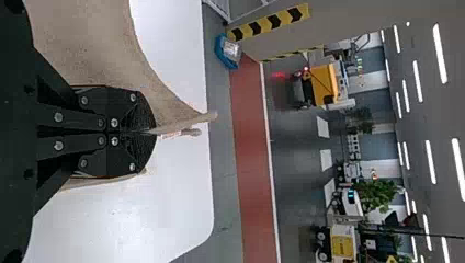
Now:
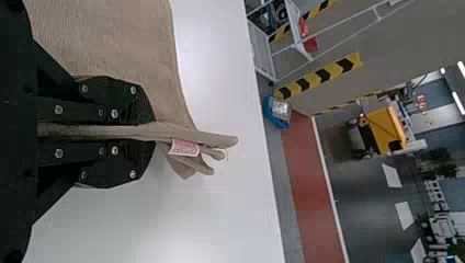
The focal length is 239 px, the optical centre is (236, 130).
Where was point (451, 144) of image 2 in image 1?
[375, 105]
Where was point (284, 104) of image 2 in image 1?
[235, 46]
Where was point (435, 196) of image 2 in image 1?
[353, 148]
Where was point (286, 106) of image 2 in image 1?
[237, 48]
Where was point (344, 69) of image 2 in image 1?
[293, 18]
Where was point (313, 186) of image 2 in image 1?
[253, 126]
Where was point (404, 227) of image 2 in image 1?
[323, 168]
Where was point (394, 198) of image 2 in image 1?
[320, 146]
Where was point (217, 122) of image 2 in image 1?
[167, 26]
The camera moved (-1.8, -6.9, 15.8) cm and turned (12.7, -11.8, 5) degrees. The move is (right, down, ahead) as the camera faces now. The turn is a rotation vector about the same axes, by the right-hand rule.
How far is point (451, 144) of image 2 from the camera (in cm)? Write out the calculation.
Match in image 1: (375, 105)
Lens distortion: small
With the camera's turn undone = (375, 105) rotated by (-12.7, 11.8, -5) degrees = (449, 142)
Parallax in x = 449 − 451 = -2 px, too small to triangulate
Estimated depth ≈ 1057.6 cm
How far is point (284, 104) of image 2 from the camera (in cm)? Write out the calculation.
Match in image 1: (235, 46)
Lens distortion: small
With the camera's turn undone = (235, 46) rotated by (-12.7, 11.8, -5) degrees = (279, 100)
Parallax in x = 279 − 284 = -5 px, too small to triangulate
Estimated depth ≈ 213.2 cm
